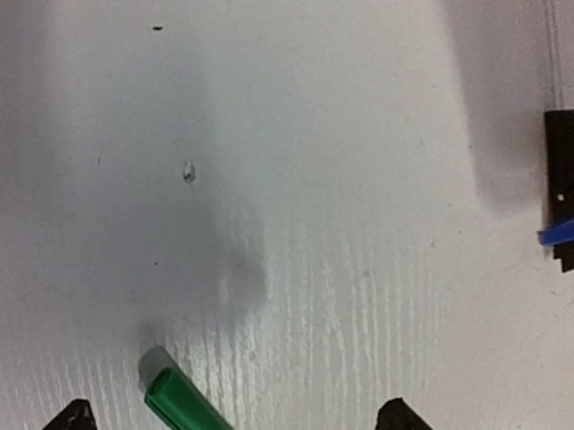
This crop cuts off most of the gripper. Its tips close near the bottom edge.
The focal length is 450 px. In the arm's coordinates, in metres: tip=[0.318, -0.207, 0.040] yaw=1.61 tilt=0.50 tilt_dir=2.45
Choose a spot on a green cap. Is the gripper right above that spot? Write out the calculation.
Green cap: pixel (193, 416)
Spot straight below the gripper: (197, 350)
Gap right in the picture ≈ -0.005 m
Gap up in the picture ≈ -0.019 m
Picture right, in the arm's axes = (cos(yaw), sin(yaw)) = (cos(1.61), sin(1.61)) = (-0.039, 0.999)
Picture up, in the arm's axes = (-sin(yaw), cos(yaw)) = (-0.999, -0.039)
Move = gap right × picture right + gap up × picture up = -0.005 × (-0.039, 0.999) + (-0.019) × (-0.999, -0.039) = (0.019, -0.004) m
Target = tip + move = (0.318, -0.207) + (0.019, -0.004) = (0.337, -0.211) m
Length of the move = √(0.019² + (-0.004)²) = 0.019 m
Lined up (within 0.02 m)? 0.019 < 0.02, so yes
